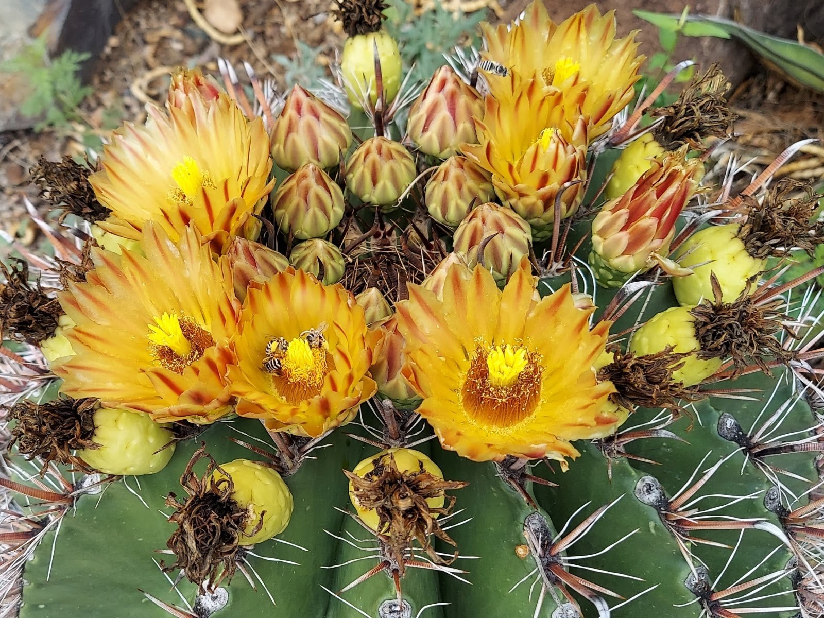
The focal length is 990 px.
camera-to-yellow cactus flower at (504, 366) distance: 285 mm
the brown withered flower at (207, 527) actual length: 40 mm
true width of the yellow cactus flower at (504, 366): 68 mm
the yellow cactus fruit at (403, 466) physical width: 25 mm
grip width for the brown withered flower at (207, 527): 25 mm
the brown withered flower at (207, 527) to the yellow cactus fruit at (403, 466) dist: 55 mm
